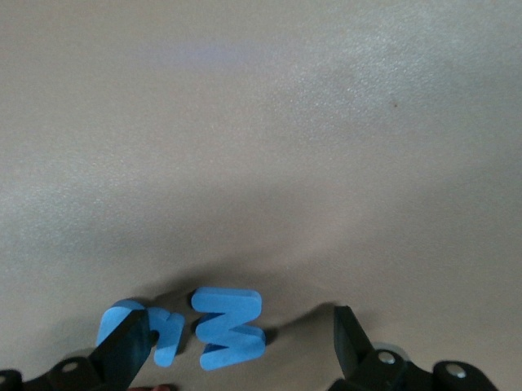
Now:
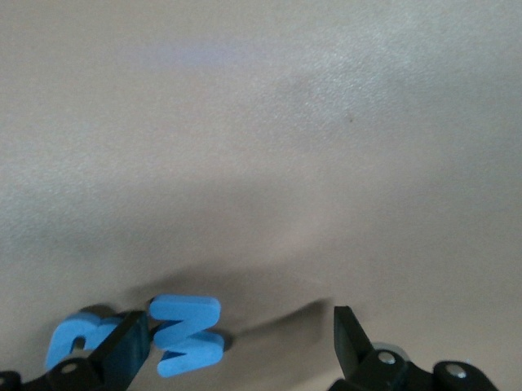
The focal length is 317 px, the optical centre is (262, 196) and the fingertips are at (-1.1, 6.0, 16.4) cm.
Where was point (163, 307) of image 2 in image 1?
[205, 299]
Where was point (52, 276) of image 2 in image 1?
[97, 268]
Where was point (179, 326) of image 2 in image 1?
[220, 318]
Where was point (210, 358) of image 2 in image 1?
[252, 351]
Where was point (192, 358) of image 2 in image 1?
[235, 351]
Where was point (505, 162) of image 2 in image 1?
out of view
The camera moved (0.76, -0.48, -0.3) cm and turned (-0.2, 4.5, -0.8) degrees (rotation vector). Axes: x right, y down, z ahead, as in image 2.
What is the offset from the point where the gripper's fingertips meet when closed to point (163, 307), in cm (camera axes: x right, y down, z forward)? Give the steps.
In image 1: (205, 299)
Lens distortion: small
Without the rotation = (205, 299) rotated by (0.2, -4.5, 0.8) degrees = (177, 299)
Shift in x = 177 - 163 = 14 px
Pixels from centre = 177 - 262 = -85 px
Depth = (focal length * move right - pixels from centre * move ahead) / shift = (317 * 0.76 - (-85) * (-0.3)) / 14 = (240.92 - 25.5) / 14 = 215.42 / 14 = 15.4 cm
Right of the camera = (x - centre x) * depth / focal length = (163 - 262) * 15.4 / 317 = -4.8 cm
Down from the camera = (y - centre y) * depth / focal length = (307 - 196) * 15.4 / 317 = 5.4 cm
From the fingertips = (right, down, depth) - fingertips = (-4.8, 5.4, 15.4) - (-1.1, 6.0, 16.4) = (-3.7, -0.6, -1.0) cm
Between the fingers? maybe
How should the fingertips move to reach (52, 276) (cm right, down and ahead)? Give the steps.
In image 1: (97, 268)
Lens distortion: small, but the point shifts too little to triangulate reliably
Depth by eye ≈ 14.6 cm
Right of the camera = (x - centre x) * depth / focal length = (52 - 262) * 14.6 / 317 = -9.7 cm
Down from the camera = (y - centre y) * depth / focal length = (276 - 196) * 14.6 / 317 = 3.7 cm
From the fingertips = (right, down, depth) - fingertips = (-9.7, 3.7, 14.6) - (-1.1, 6.0, 16.4) = (-8.6, -2.3, -1.8) cm
Between the fingers? no
